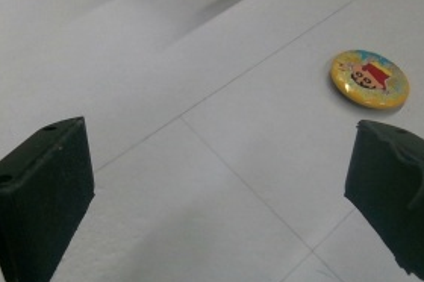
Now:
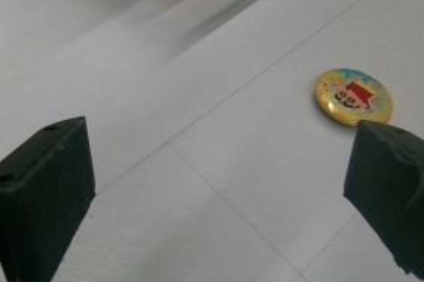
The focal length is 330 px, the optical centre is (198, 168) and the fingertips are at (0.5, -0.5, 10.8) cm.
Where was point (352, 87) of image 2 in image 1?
[368, 68]
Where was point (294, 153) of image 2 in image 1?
[308, 132]
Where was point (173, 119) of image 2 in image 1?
[185, 93]
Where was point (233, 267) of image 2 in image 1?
[245, 241]
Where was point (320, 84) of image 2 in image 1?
[336, 64]
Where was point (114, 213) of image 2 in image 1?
[123, 184]
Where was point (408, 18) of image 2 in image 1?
out of view
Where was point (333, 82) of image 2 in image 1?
[350, 63]
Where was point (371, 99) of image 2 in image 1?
[388, 80]
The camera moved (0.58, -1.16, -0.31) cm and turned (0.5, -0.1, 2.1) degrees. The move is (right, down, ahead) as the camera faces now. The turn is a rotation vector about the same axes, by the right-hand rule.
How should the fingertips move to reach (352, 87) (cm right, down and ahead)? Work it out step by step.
In image 1: (368, 68)
Lens distortion: small
Corrected for the turn = (368, 68) rotated by (-0.5, 0.1, -2.1) degrees = (365, 65)
Disparity in y = 65 − 87 = -22 px
Pixels from centre = 65 − 168 = -103 px
Depth = (focal length × move down − pixels from centre × move ahead) ÷ disparity = (330 × (-1.16) − (-103) × (-0.31)) ÷ (-22) = (-382.8 − 31.93) ÷ (-22) = -414.73 ÷ (-22) = 18.9 cm
Right of the camera = (x − centre x) × depth ÷ focal length = (352 − 198) × 18.9 ÷ 330 = 8.8 cm
Down from the camera = (y − centre y) × depth ÷ focal length = (87 − 168) × 18.9 ÷ 330 = -4.6 cm
Offset = (right, down, depth) − fingertips = (8.8, -4.6, 18.9) − (0.5, -0.5, 10.8) = (8.3, -4.1, 8.1) cm
Between the fingers? no
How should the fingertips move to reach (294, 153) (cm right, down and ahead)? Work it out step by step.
In image 1: (308, 132)
Lens distortion: small
Corrected for the turn = (308, 132) rotated by (-0.5, 0.1, -2.1) degrees = (307, 131)
Disparity in y = 131 − 153 = -22 px
Pixels from centre = 131 − 168 = -37 px
Depth = (focal length × move down − pixels from centre × move ahead) ÷ disparity = (330 × (-1.16) − (-37) × (-0.31)) ÷ (-22) = (-382.8 − 11.47) ÷ (-22) = -394.27 ÷ (-22) = 17.9 cm
Right of the camera = (x − centre x) × depth ÷ focal length = (294 − 198) × 17.9 ÷ 330 = 5.2 cm
Down from the camera = (y − centre y) × depth ÷ focal length = (153 − 168) × 17.9 ÷ 330 = -0.8 cm
Offset = (right, down, depth) − fingertips = (5.2, -0.8, 17.9) − (0.5, -0.5, 10.8) = (4.7, -0.3, 7.1) cm
Between the fingers? no
